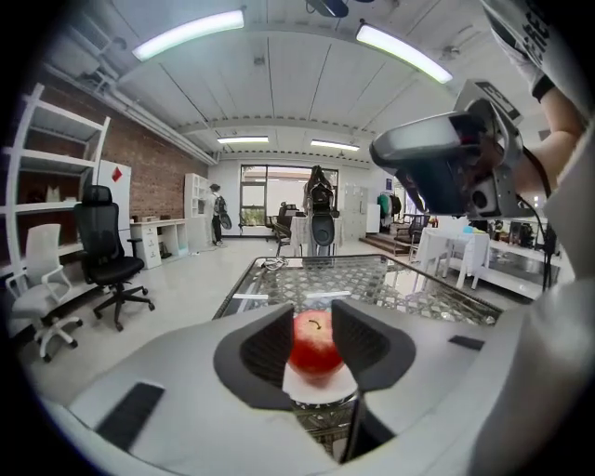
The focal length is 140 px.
**Report the depth value at the spot at pixel <349, 135>.
Options: 1.59 m | 2.51 m | 1.00 m**
2.51 m

**Report the depth value at the spot at pixel <206, 163>.
Options: 2.02 m | 5.31 m | 3.27 m**
3.27 m

**Report the depth value at the spot at pixel <221, 219>.
Options: 4.70 m | 3.12 m**
3.12 m

